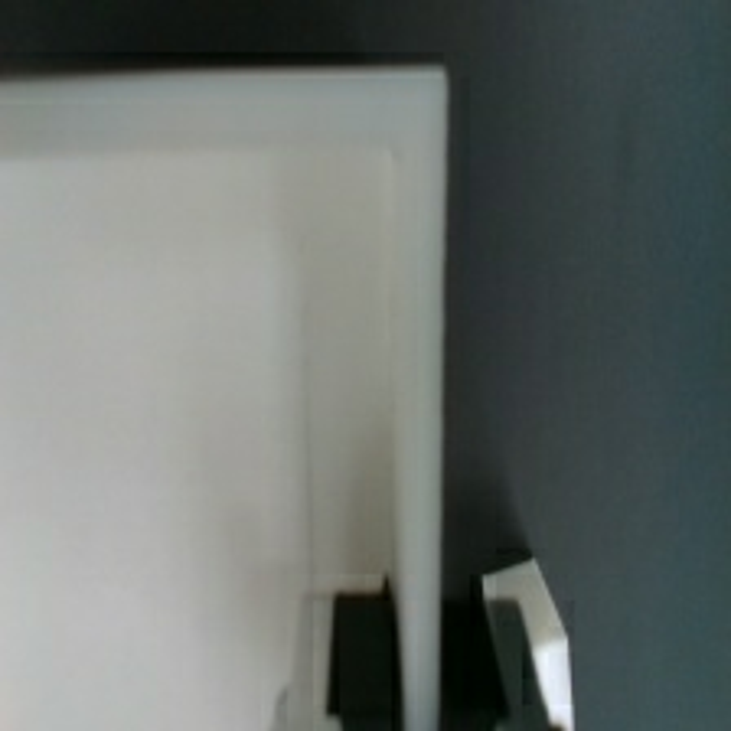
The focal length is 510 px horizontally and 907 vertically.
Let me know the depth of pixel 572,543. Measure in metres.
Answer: 0.198 metres
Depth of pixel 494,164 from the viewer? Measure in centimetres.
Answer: 17.4 centimetres
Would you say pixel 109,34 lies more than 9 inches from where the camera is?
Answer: no
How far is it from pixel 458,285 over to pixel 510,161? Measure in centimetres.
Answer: 2.9 centimetres
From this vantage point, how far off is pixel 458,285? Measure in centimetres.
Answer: 18.0 centimetres
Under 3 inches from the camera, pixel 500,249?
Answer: no
